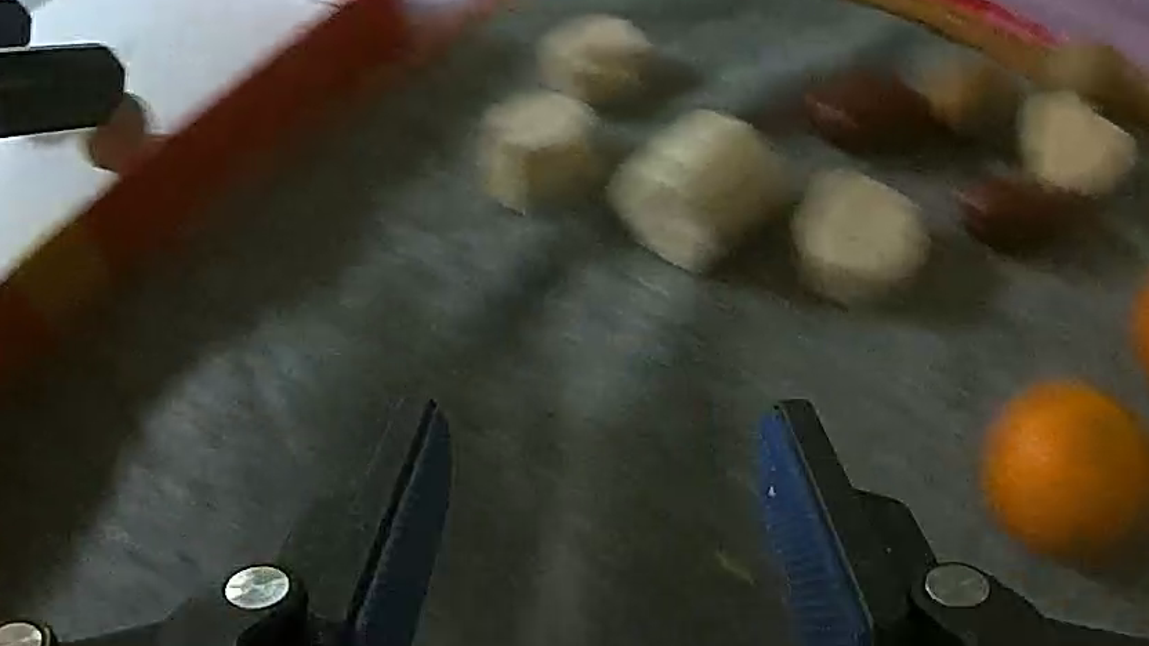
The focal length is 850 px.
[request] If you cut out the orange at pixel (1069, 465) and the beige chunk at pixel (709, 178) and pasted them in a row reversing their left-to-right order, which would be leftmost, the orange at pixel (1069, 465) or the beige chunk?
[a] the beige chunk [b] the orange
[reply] [b] the orange
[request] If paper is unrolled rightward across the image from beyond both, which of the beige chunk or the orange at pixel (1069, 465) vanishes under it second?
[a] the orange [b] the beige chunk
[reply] [a] the orange
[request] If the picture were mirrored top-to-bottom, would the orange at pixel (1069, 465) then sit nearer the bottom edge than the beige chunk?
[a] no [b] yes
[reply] [a] no
